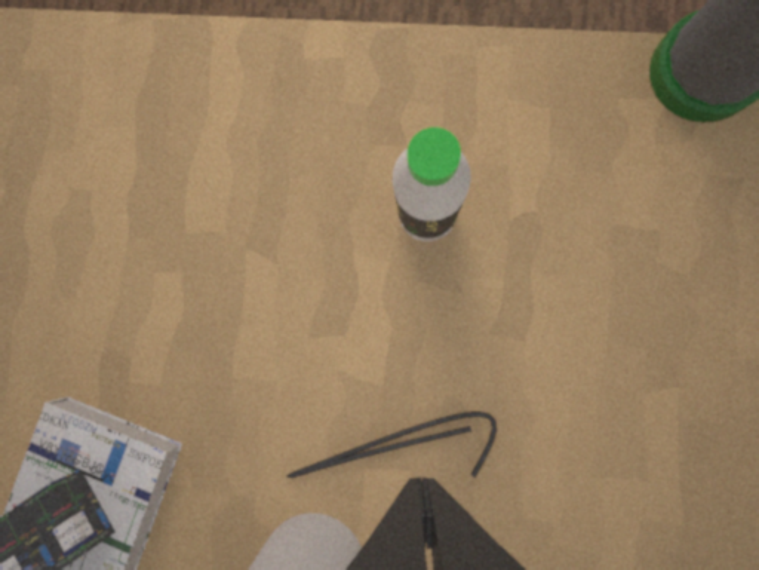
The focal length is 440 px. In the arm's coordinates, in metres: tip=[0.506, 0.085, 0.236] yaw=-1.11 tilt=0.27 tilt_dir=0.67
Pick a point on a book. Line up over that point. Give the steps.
Book: at (110, 469)
Where the gripper would land: (418, 392)
Offset right in the picture ≈ -0.260 m
Offset up in the picture ≈ -0.058 m
Picture right, in the arm's axes = (cos(yaw), sin(yaw)) = (cos(-1.11), sin(-1.11)) = (0.445, -0.896)
Picture up, in the arm's axes = (-sin(yaw), cos(yaw)) = (0.896, 0.445)
Move = offset right * picture right + offset up * picture up = -0.260 * (0.445, -0.896) + (-0.058) * (0.896, 0.445) = (-0.168, 0.207) m
New position = tip + move = (0.506, 0.085) + (-0.168, 0.207) = (0.338, 0.292) m
Length of the move = sqrt((-0.168)^2 + 0.207^2) = 0.267 m
Lined up before the move (within 0.02 m)? 0.267 >= 0.02, so no
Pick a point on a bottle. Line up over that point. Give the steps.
Bottle: at (430, 189)
Where the gripper would land: (418, 392)
Offset right in the picture ≈ 0.009 m
Offset up in the picture ≈ 0.140 m
Picture right, in the arm's axes = (cos(yaw), sin(yaw)) = (cos(-1.11), sin(-1.11)) = (0.445, -0.896)
Picture up, in the arm's axes = (-sin(yaw), cos(yaw)) = (0.896, 0.445)
Move = offset right * picture right + offset up * picture up = 0.009 * (0.445, -0.896) + 0.140 * (0.896, 0.445) = (0.129, 0.054) m
New position = tip + move = (0.506, 0.085) + (0.129, 0.054) = (0.635, 0.139) m
Length of the move = sqrt(0.129^2 + 0.054^2) = 0.140 m
Lined up before the move (within 0.02 m)? 0.140 >= 0.02, so no
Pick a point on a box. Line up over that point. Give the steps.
Box: at (54, 526)
Where the gripper would land: (418, 392)
Offset right in the picture ≈ -0.281 m
Offset up in the picture ≈ -0.090 m
Picture right, in the arm's axes = (cos(yaw), sin(yaw)) = (cos(-1.11), sin(-1.11)) = (0.445, -0.896)
Picture up, in the arm's axes = (-sin(yaw), cos(yaw)) = (0.896, 0.445)
Move = offset right * picture right + offset up * picture up = -0.281 * (0.445, -0.896) + (-0.090) * (0.896, 0.445) = (-0.206, 0.212) m
New position = tip + move = (0.506, 0.085) + (-0.206, 0.212) = (0.300, 0.297) m
Length of the move = sqrt((-0.206)^2 + 0.212^2) = 0.296 m
Lined up before the move (within 0.02 m)? 0.296 >= 0.02, so no
